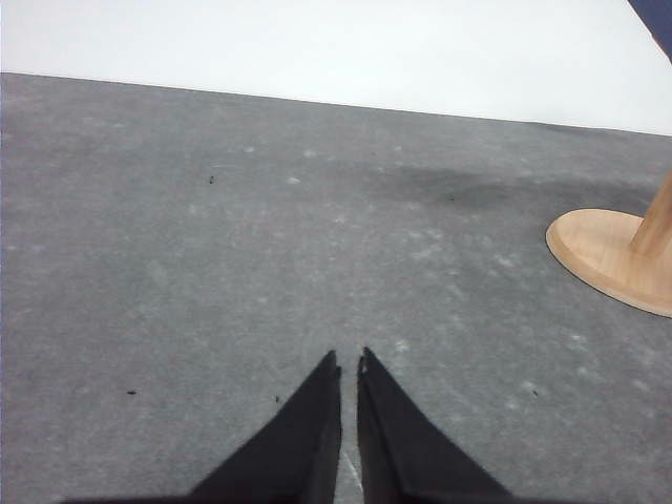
Depth reading at pixel <273, 303>, in m?
=> about 0.317 m
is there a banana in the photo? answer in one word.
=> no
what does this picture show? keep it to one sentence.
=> a mostly bare, mottled grey surface with dark gripper fingers at the bottom, a round light-wood base with a post at the right edge, and a plain white background.
